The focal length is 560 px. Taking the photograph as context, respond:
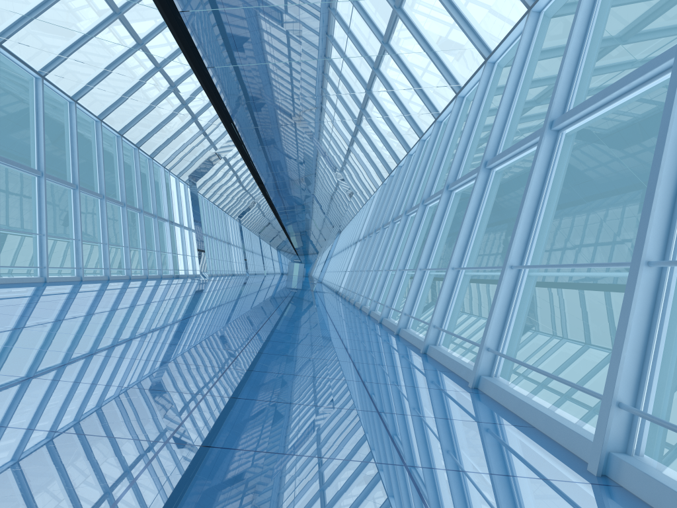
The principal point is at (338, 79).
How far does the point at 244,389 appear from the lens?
349cm

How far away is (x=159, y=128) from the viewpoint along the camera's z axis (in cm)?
1521

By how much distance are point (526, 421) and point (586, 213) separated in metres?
32.1

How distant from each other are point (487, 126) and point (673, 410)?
20.6 m

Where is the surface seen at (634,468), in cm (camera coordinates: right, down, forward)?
(124, 163, 235)

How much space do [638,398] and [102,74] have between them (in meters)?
10.5

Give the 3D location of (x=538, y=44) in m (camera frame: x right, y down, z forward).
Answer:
(13.40, -2.33, 37.52)

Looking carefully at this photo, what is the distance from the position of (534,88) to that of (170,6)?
3143 cm

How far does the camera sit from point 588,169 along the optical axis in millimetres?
34252

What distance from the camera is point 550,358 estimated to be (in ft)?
87.2

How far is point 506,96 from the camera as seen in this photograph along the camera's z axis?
7.34m

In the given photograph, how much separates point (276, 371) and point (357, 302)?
1173cm

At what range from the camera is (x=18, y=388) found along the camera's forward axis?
296cm

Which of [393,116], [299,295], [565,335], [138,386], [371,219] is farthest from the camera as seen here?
[565,335]

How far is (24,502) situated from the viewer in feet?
5.47

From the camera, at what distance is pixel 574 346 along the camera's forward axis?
92.6 feet

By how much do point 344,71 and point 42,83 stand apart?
8.02 m

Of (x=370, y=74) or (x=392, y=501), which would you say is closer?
(x=392, y=501)

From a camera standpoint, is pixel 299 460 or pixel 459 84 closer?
pixel 299 460

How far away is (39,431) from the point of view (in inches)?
91.0

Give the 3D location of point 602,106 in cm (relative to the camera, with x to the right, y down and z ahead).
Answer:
(206, 21, 436)

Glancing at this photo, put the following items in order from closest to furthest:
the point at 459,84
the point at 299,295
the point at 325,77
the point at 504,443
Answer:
the point at 504,443, the point at 325,77, the point at 459,84, the point at 299,295

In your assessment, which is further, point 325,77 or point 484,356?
point 325,77
